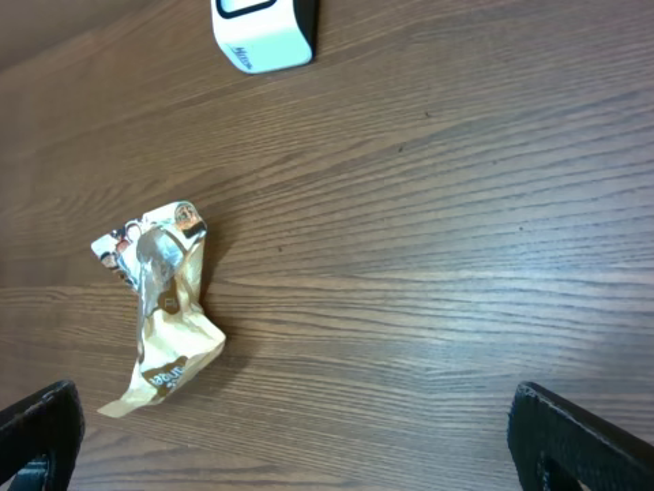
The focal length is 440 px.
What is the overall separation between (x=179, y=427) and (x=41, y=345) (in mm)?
254

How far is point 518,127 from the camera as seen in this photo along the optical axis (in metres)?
0.346

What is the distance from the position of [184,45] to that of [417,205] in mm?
359

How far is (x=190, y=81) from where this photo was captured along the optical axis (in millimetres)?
508

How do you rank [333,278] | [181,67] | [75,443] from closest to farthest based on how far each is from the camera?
1. [75,443]
2. [333,278]
3. [181,67]

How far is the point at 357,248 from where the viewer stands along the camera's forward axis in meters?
0.384

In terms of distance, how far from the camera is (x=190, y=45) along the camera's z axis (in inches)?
20.44

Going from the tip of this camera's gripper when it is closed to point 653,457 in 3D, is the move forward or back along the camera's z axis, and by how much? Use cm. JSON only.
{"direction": "back", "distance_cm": 2.9}

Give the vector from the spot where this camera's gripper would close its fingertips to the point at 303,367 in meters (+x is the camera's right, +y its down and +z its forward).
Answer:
(-0.014, 0.072, 0.291)

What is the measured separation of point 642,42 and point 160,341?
437mm

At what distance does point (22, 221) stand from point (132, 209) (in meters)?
0.233

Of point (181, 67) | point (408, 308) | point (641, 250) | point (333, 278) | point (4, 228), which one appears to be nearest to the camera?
point (641, 250)

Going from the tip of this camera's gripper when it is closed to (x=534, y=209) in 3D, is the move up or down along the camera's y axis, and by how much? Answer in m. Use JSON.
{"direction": "up", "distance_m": 0.061}

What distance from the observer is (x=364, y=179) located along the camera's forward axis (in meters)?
0.392

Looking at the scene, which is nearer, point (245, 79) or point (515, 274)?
point (515, 274)

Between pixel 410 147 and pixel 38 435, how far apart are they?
34.8 cm

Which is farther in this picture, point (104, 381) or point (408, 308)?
point (104, 381)

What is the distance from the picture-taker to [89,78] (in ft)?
1.960

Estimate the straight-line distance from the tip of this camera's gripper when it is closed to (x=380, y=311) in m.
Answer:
0.276

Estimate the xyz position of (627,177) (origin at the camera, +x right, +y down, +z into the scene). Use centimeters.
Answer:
(20.2, -4.5, 31.1)

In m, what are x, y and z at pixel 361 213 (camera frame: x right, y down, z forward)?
(0.029, -0.028, 0.388)

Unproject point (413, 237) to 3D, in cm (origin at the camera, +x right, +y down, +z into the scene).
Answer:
(6.9, -0.6, 36.5)

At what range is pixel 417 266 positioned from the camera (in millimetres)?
360

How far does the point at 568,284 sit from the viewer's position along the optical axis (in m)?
0.314

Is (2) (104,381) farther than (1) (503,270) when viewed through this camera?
Yes

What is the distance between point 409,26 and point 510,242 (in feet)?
0.697

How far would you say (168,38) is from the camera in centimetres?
53.9
